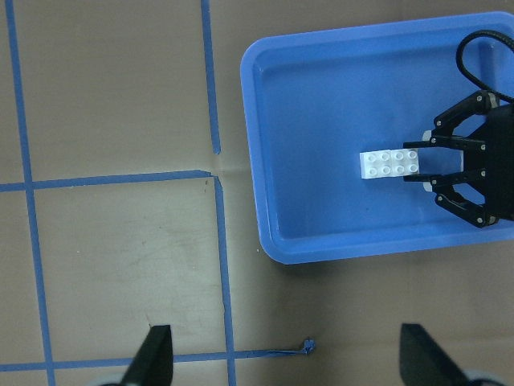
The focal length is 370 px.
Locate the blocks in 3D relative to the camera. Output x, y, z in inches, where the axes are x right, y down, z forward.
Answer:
[6.2, -1.5, 17.6]
